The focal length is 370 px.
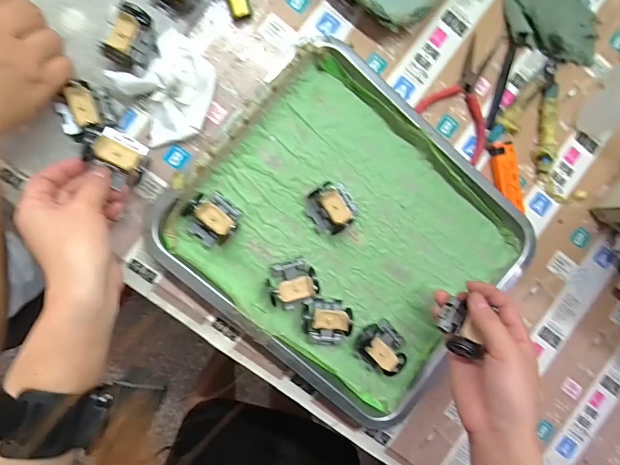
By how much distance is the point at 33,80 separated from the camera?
0.282m

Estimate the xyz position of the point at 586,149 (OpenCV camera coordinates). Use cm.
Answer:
(30.1, -9.0, 40.4)

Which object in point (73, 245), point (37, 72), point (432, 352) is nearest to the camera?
point (73, 245)

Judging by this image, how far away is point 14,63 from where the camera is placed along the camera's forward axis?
0.268 meters

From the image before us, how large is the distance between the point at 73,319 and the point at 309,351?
0.672 ft

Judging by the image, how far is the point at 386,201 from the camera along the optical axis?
373 mm

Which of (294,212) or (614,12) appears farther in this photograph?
(614,12)

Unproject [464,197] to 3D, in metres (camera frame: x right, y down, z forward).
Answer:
(0.159, -0.036, 0.381)

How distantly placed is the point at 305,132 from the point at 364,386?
261 mm

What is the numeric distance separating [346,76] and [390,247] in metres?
0.172

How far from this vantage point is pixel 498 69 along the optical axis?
0.385m

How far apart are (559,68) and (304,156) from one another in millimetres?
287

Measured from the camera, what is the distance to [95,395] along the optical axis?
0.241 m

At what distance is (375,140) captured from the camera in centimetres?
36.9

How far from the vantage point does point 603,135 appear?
0.396 metres

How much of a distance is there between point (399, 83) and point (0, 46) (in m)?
0.329

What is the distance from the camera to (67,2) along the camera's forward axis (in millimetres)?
335

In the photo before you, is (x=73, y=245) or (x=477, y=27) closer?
(x=73, y=245)

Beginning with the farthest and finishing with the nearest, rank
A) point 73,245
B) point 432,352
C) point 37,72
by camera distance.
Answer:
1. point 432,352
2. point 37,72
3. point 73,245

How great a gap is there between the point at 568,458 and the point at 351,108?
17.72 inches

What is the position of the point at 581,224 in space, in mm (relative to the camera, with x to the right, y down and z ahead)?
(296, -9, 404)

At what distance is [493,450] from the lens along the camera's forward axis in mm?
266
